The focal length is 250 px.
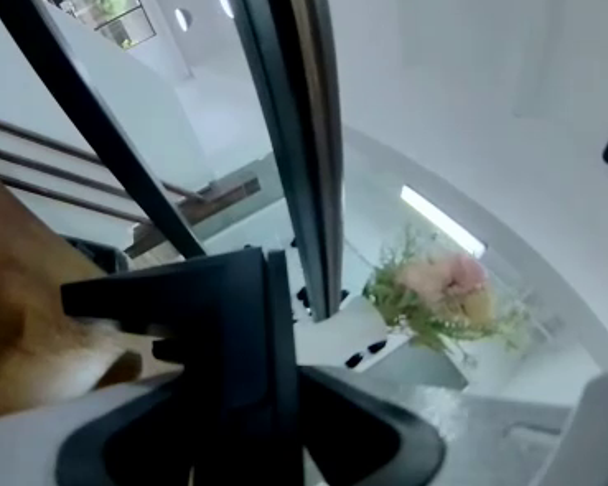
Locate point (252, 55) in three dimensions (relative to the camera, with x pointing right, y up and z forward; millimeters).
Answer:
(-48, 219, 248)

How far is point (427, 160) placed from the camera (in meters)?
1.960

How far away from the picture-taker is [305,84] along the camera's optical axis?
0.274 metres

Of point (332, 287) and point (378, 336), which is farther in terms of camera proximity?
point (332, 287)

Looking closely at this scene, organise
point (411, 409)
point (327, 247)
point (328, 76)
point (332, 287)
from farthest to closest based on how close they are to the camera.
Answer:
point (332, 287)
point (327, 247)
point (328, 76)
point (411, 409)

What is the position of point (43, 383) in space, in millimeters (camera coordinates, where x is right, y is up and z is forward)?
(-145, -85, 81)

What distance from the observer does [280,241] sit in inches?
183.62

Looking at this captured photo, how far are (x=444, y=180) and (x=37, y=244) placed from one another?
2.196 metres

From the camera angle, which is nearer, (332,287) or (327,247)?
(327,247)

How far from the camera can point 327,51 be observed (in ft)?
0.853

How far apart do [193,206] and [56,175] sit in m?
1.153

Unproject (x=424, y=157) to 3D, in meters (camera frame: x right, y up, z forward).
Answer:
(0.993, 0.682, 1.983)

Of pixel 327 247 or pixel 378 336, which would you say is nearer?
pixel 378 336

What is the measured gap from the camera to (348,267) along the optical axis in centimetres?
429.3

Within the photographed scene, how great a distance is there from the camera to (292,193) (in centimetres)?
41.9

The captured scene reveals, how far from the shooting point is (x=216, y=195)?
7.204 ft

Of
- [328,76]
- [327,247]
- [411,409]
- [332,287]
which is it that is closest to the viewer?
[411,409]

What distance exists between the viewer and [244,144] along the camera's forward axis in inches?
133.15

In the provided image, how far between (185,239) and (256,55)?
260 mm

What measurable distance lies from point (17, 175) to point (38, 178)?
147 mm

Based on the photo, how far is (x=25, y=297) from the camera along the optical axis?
93 mm

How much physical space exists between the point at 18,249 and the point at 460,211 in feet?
7.519

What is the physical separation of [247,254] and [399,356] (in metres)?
4.112
